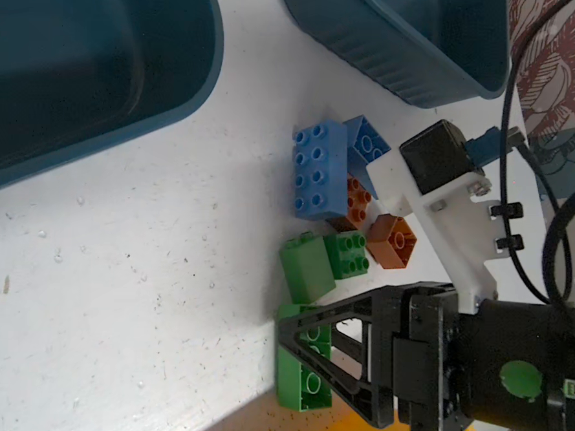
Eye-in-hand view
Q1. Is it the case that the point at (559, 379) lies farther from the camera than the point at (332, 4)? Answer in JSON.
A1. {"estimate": false}

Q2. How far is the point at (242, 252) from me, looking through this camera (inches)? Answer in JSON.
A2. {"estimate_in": 11.8}

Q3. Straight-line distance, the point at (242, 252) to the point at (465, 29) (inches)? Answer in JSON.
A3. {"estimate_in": 13.6}

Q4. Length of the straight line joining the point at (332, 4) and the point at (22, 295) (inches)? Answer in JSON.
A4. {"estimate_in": 11.0}

